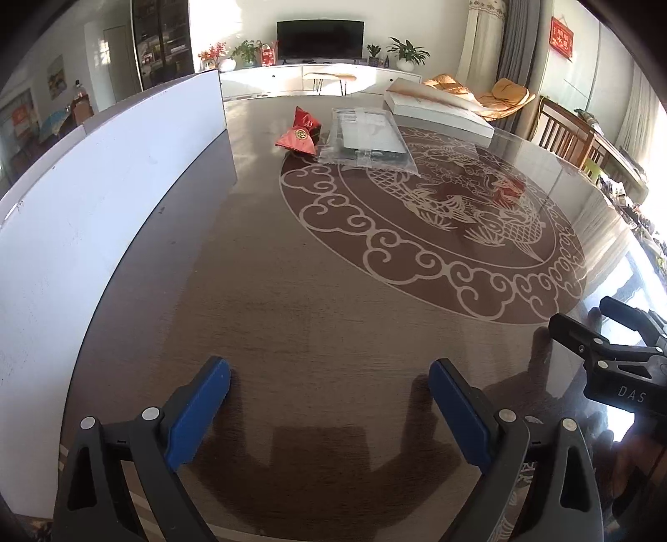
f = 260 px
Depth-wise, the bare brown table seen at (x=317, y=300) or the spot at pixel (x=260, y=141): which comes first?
The bare brown table seen at (x=317, y=300) sits closer.
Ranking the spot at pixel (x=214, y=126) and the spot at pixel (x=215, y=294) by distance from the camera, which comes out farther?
The spot at pixel (x=214, y=126) is farther.
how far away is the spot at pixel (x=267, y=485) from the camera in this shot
Maybe 3.4 inches.
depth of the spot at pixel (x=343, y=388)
It's 4.5 inches away.
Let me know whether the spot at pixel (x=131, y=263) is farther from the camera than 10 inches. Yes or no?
no
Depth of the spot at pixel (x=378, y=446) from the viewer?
It's about 3.9 inches away.
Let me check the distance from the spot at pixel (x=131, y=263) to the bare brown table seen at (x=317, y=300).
About 5.9 inches, straight-line.
